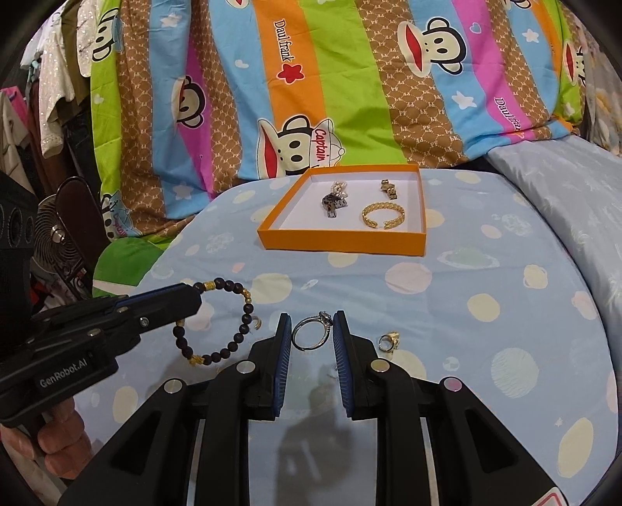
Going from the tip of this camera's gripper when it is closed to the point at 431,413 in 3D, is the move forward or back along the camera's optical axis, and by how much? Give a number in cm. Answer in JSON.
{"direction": "back", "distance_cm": 6.9}

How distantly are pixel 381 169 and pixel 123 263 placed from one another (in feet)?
2.09

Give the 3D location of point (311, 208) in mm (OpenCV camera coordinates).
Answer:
(-2, -84, 380)

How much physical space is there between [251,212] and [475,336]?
0.39 metres

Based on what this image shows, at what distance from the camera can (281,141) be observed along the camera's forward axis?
51.0 cm

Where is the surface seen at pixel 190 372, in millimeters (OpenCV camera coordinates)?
(-124, 113, 205)

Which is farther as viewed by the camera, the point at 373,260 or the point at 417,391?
the point at 373,260

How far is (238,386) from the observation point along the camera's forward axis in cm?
6.7

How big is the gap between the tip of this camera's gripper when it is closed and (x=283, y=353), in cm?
4.2

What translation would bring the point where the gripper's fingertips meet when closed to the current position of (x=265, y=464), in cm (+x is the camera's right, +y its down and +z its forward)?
(-3.6, 11.4, 0.1)

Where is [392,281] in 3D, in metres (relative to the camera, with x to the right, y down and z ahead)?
(0.080, 0.020, 0.233)

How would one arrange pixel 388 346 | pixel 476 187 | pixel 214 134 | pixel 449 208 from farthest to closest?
pixel 214 134 > pixel 476 187 > pixel 449 208 > pixel 388 346

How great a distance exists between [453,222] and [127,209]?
758 mm

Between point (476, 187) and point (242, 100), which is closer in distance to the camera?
point (476, 187)

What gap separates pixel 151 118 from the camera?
17.32 inches

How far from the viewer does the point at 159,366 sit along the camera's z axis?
21.6 centimetres

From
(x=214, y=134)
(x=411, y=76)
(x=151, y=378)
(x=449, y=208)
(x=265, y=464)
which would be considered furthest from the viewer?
(x=214, y=134)

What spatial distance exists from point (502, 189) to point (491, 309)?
269mm

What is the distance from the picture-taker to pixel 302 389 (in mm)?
174

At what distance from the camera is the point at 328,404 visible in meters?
0.16

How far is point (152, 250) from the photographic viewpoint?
0.55 meters

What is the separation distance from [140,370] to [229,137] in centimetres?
61.2

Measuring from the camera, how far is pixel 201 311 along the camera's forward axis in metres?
0.27

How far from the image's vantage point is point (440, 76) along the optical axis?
15.88 inches

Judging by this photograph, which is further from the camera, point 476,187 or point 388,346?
point 476,187

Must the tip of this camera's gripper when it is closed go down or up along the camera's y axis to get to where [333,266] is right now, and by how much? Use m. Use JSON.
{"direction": "up", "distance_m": 0.031}

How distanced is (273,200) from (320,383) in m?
0.34
